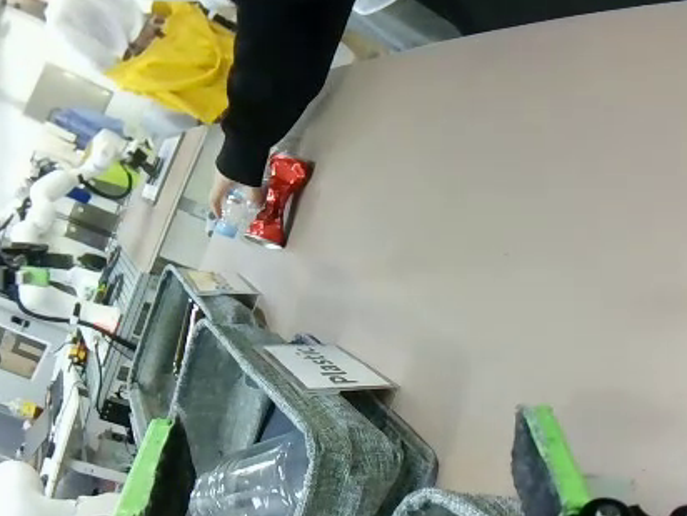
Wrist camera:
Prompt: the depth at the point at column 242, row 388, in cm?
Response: 63.8 cm

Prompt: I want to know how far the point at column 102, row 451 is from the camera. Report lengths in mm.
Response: 2417 mm

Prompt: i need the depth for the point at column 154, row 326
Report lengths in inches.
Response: 36.3 in

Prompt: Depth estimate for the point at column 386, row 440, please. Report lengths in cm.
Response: 40.3 cm

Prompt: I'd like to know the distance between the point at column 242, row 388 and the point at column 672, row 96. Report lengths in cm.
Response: 50.1 cm

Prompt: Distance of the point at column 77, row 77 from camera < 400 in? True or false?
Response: true

